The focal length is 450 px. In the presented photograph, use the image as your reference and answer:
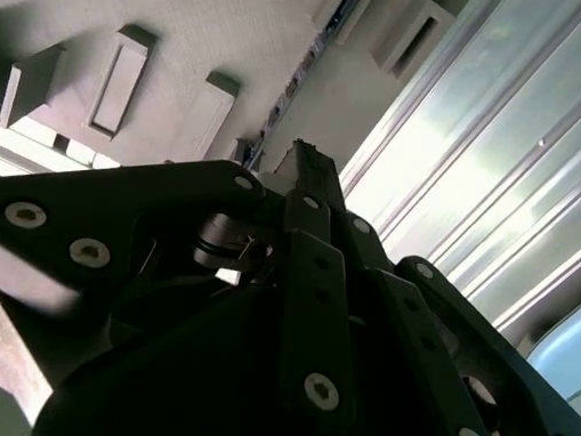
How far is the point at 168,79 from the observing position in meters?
0.230

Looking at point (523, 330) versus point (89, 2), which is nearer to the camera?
point (89, 2)

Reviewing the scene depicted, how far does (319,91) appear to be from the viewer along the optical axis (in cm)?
23.5

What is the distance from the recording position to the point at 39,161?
0.877 ft

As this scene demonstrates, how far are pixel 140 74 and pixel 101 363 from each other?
19.2 centimetres

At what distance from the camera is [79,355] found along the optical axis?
0.071m

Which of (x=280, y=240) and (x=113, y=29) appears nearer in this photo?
(x=280, y=240)

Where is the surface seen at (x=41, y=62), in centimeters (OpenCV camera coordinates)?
(-11.9, -7.4, 20.8)

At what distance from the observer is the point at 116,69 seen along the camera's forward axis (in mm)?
218

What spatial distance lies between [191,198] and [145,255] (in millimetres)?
16

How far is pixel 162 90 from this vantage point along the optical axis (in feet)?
0.768

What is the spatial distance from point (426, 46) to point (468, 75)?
0.161ft

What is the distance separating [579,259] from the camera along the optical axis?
299 millimetres

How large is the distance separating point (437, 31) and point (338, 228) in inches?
4.65

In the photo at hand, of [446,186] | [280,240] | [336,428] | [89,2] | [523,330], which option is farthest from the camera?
[523,330]

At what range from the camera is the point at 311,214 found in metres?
0.121

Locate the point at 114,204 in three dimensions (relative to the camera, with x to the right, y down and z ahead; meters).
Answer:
(-0.035, -0.003, 0.088)

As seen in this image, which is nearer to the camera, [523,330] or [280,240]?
[280,240]

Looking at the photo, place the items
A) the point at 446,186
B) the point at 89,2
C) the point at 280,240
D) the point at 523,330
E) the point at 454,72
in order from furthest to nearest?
the point at 523,330
the point at 446,186
the point at 454,72
the point at 89,2
the point at 280,240

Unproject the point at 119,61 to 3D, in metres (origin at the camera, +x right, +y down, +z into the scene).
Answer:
(-0.084, -0.077, 0.216)

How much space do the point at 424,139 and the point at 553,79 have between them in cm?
7.1

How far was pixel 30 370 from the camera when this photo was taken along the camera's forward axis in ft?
0.223

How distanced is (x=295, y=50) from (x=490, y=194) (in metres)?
0.146
